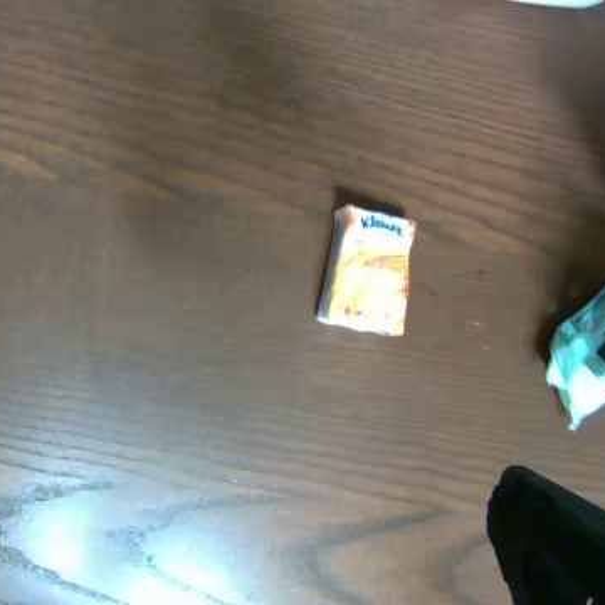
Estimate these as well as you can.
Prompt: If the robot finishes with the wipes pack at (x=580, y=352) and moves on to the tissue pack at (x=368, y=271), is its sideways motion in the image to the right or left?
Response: Left.

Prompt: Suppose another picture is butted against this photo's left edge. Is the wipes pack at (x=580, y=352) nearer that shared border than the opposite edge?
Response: No.

